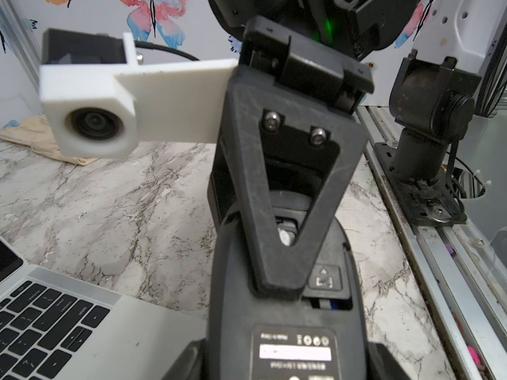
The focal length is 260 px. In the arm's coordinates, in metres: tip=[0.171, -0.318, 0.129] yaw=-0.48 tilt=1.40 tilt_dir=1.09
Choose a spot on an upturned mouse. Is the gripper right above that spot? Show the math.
Upturned mouse: pixel (294, 353)
Going straight down, the gripper lands at: (283, 355)
Gap right in the picture ≈ 0.003 m
Gap up in the picture ≈ -0.012 m
Picture right, in the arm's axes = (cos(yaw), sin(yaw)) = (cos(-0.48), sin(-0.48)) = (0.887, -0.462)
Picture up, in the arm's axes = (-sin(yaw), cos(yaw)) = (0.462, 0.887)
Move = gap right × picture right + gap up × picture up = 0.003 × (0.887, -0.462) + (-0.012) × (0.462, 0.887) = (-0.003, -0.012) m
Target = tip + move = (0.171, -0.318) + (-0.003, -0.012) = (0.168, -0.330) m
Length of the move = √((-0.003)² + (-0.012)²) = 0.012 m
Lined up (within 0.02 m)? 0.012 < 0.02, so yes
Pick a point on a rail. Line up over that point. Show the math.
Rail: pixel (443, 293)
Going straight down, the gripper lands at: (283, 355)
Gap right in the picture ≈ 0.160 m
Gap up in the picture ≈ 0.116 m
Picture right, in the arm's axes = (cos(yaw), sin(yaw)) = (cos(-0.48), sin(-0.48)) = (0.887, -0.462)
Picture up, in the arm's axes = (-sin(yaw), cos(yaw)) = (0.462, 0.887)
Move = gap right × picture right + gap up × picture up = 0.160 × (0.887, -0.462) + 0.116 × (0.462, 0.887) = (0.196, 0.029) m
Target = tip + move = (0.171, -0.318) + (0.196, 0.029) = (0.367, -0.289) m
Length of the move = √(0.196² + 0.029²) = 0.198 m
Already lined up (within 0.02 m)? 0.198 ≥ 0.02, so no
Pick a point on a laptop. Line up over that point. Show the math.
Laptop: pixel (133, 345)
Going straight down, the gripper lands at: (283, 355)
Gap right in the picture ≈ -0.120 m
Gap up in the picture ≈ 0.058 m
Picture right, in the arm's axes = (cos(yaw), sin(yaw)) = (cos(-0.48), sin(-0.48)) = (0.887, -0.462)
Picture up, in the arm's axes = (-sin(yaw), cos(yaw)) = (0.462, 0.887)
Move = gap right × picture right + gap up × picture up = -0.120 × (0.887, -0.462) + 0.058 × (0.462, 0.887) = (-0.080, 0.107) m
Target = tip + move = (0.171, -0.318) + (-0.080, 0.107) = (0.091, -0.211) m
Length of the move = √((-0.080)² + 0.107²) = 0.134 m
Already lined up (within 0.02 m)? 0.134 ≥ 0.02, so no
